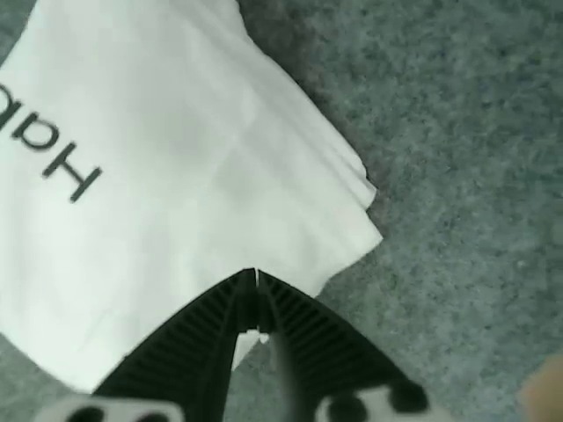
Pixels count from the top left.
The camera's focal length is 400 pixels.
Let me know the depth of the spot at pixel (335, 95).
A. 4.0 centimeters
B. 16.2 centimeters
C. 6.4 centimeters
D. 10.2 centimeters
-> B
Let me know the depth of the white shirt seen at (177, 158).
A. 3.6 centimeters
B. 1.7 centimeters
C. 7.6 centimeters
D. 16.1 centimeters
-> D
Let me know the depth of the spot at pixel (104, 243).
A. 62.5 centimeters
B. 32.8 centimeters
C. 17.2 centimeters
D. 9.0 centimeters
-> C
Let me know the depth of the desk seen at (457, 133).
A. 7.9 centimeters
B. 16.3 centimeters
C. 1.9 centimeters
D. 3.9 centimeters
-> B
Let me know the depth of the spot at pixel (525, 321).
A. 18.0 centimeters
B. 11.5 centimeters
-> A
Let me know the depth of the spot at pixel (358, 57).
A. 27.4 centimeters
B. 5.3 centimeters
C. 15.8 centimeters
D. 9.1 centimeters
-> C
